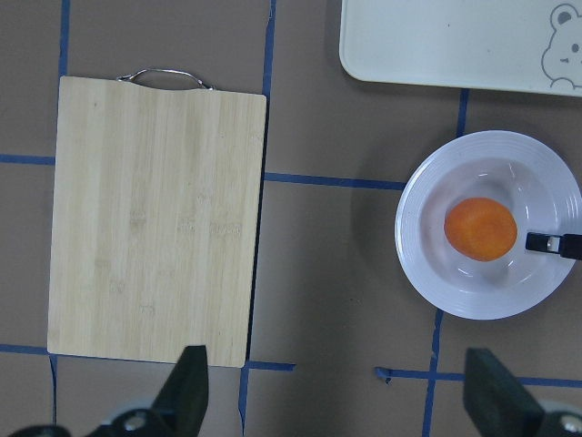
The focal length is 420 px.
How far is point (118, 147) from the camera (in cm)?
50.0
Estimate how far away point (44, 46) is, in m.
0.497
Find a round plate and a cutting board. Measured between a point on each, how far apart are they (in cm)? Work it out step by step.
Round plate: pixel (507, 167), depth ≈ 50.7 cm
Cutting board: pixel (158, 168), depth ≈ 50.1 cm
Offset in the image plane ≈ 41.9 cm
Depth offset = 50.7 - 50.1 = 0.6 cm
Total distance = sqrt(offset in the image plane^2 + depth offset^2) = sqrt(41.9^2 + 0.6^2) = 41.9 cm
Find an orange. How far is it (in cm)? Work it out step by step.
Location: (479, 225)
Opposite edges: (467, 255), (494, 201)
Apparent size = sqrt((494 - 467)^2 + (255 - 201)^2) = 60 px
Physical size ≈ 6.8 cm
Distance from the camera = focal length * physical size / apparent size = 420 * 6.8 / 60 = 47.6 cm
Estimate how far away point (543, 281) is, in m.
0.513
